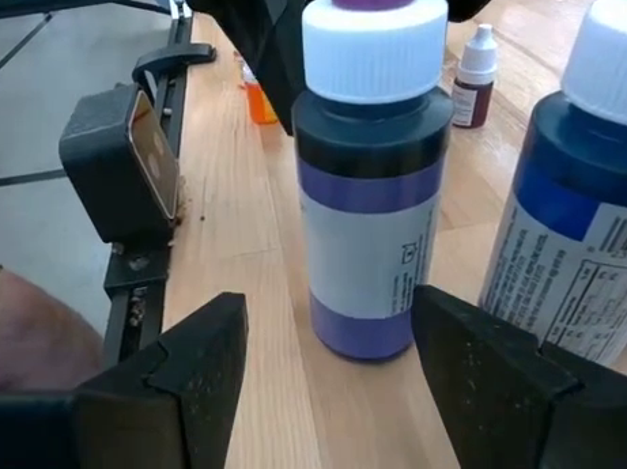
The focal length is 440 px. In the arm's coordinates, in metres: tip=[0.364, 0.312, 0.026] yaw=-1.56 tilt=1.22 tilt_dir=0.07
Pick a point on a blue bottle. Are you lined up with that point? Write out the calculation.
Blue bottle: at (614, 184)
Spot straight below the gripper: (341, 367)
Gap right in the image: about 0.050 m
Gap up in the image: about -0.010 m, ignoring height (the point only appears above the landing spot because of the viewpoint)
Image right, in the arm's axes = (cos(yaw), sin(yaw)) = (cos(-1.56), sin(-1.56)) = (0.011, -1.000)
Image up, in the arm's axes = (-sin(yaw), cos(yaw)) = (1.000, 0.011)
Move = gap right * image right + gap up * image up = 0.050 * (0.011, -1.000) + (-0.010) * (1.000, 0.011) = (-0.009, -0.050) m
Goal = tip + move = (0.364, 0.312) + (-0.009, -0.050) = (0.355, 0.262) m
Distance to move = sqrt((-0.009)^2 + (-0.050)^2) = 0.051 m
Lined up (within 0.02 m)? 0.051 >= 0.02, so no
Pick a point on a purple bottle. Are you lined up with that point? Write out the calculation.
Purple bottle: at (370, 170)
Spot straight below the gripper: (341, 367)
Gap right in the image: about 0.011 m
Gap up in the image: about 0.003 m
Image right, in the arm's axes = (cos(yaw), sin(yaw)) = (cos(-1.56), sin(-1.56)) = (0.011, -1.000)
Image up, in the arm's axes = (-sin(yaw), cos(yaw)) = (1.000, 0.011)
Move = gap right * image right + gap up * image up = 0.011 * (0.011, -1.000) + 0.003 * (1.000, 0.011) = (0.003, -0.011) m
Goal = tip + move = (0.364, 0.312) + (0.003, -0.011) = (0.367, 0.301) m
Distance to move = sqrt(0.003^2 + (-0.011)^2) = 0.011 m
Lined up (within 0.02 m)? 0.011 < 0.02, so yes
